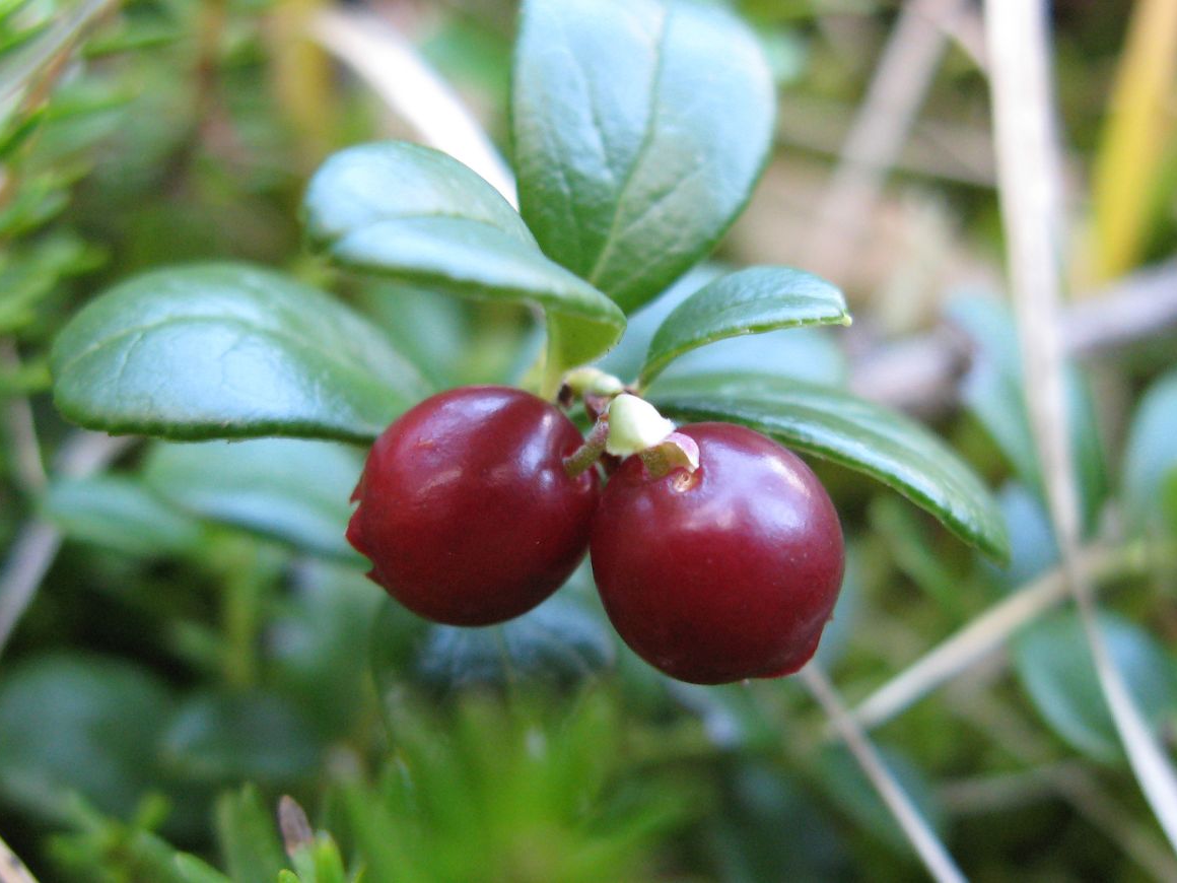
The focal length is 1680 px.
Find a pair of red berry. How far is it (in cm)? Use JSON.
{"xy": [641, 534], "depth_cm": 5.2}
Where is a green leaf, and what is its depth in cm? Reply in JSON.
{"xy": [228, 359], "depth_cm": 5.6}
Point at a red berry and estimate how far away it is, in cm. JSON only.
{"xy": [720, 558], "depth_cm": 5.1}
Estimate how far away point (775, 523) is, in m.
0.052
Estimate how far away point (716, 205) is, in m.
0.063
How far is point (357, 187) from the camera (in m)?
0.049
